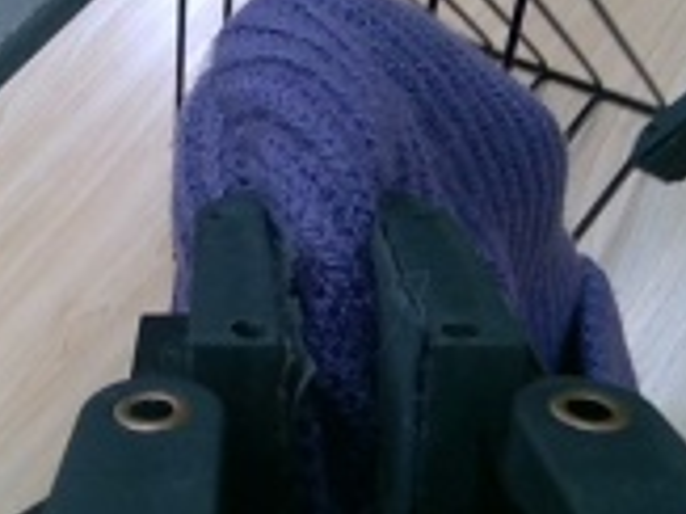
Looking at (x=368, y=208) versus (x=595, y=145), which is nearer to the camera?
(x=368, y=208)

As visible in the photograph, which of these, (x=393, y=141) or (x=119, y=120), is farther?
(x=119, y=120)

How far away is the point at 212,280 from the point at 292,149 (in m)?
0.029

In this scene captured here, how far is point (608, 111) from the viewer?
45.8 cm

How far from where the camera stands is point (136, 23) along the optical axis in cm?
57.0

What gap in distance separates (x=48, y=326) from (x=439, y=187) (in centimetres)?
36.6

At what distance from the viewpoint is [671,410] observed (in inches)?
14.68

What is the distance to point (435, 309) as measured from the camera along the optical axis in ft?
0.274

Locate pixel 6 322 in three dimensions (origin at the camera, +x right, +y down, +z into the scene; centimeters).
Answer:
(-17.5, 3.4, 45.6)

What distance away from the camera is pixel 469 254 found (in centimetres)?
9.3

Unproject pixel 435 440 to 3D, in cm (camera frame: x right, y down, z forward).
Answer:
(0.8, 1.6, 8.2)

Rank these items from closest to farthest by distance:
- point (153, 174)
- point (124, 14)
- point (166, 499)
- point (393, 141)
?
point (166, 499)
point (393, 141)
point (153, 174)
point (124, 14)

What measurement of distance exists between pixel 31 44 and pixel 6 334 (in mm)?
1176

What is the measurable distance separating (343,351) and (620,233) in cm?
34.5

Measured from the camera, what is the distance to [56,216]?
1.609 ft

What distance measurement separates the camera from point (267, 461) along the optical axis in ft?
0.266

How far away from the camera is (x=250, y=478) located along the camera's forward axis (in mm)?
81

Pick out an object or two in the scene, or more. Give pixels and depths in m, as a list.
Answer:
- purple knit beanie [385,132]: 0.114 m
